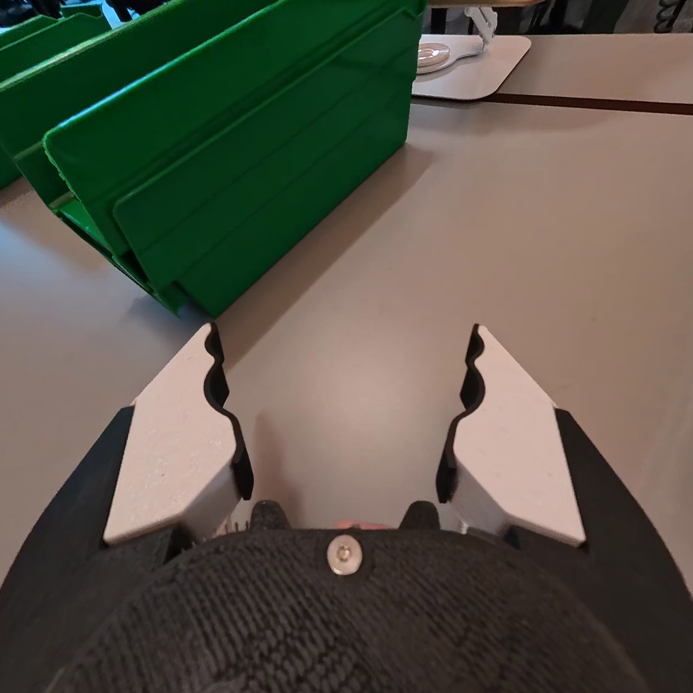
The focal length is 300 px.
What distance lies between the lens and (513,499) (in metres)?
0.062

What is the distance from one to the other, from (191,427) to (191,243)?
0.450ft

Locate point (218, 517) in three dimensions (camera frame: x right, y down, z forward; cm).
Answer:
(-2.9, 3.9, 6.8)

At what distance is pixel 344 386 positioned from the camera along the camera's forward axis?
187 millimetres

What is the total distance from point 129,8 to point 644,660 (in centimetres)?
434.6

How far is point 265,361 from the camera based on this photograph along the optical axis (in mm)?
205

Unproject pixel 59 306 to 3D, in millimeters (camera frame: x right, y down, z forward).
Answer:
(-252, -35, 262)

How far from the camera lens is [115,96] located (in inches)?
4.67

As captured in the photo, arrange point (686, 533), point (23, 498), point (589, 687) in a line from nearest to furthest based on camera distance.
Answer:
point (589, 687) < point (686, 533) < point (23, 498)

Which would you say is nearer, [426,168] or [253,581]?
[253,581]

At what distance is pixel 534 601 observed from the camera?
45 mm

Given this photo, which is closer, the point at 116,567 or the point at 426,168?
the point at 116,567

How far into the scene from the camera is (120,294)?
25.9cm

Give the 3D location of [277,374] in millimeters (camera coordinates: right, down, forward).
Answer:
(-46, 18, 198)

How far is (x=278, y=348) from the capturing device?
20.8cm

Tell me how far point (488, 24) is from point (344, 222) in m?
0.313

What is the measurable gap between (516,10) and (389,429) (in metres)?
2.083

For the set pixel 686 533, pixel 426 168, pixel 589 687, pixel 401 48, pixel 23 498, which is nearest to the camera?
pixel 589 687

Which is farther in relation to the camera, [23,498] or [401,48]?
[401,48]

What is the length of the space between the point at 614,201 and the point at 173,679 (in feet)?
1.089

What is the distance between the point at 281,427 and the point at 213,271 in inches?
4.43

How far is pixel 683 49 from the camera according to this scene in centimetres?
32.0

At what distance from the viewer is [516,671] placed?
0.129 feet
